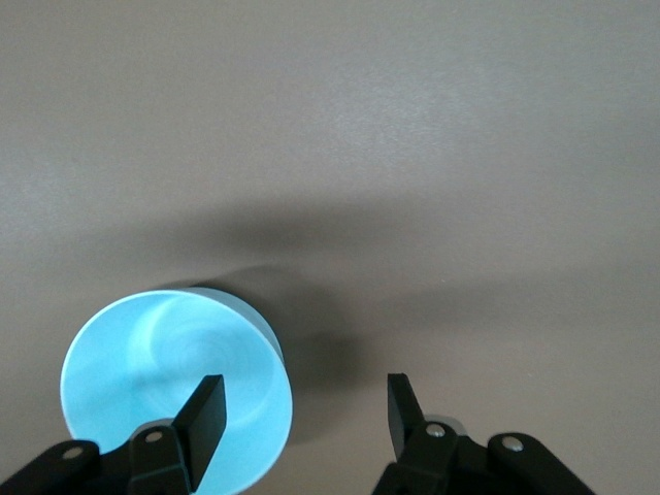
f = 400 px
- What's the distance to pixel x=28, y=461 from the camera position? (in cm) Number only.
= 26.8
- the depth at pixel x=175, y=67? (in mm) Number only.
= 215
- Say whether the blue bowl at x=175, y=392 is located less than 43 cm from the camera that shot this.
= Yes.
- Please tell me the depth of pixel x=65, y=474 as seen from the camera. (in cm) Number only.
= 9.6
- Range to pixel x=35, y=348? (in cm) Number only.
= 25.2
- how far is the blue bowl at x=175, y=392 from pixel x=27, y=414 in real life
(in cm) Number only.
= 10.8
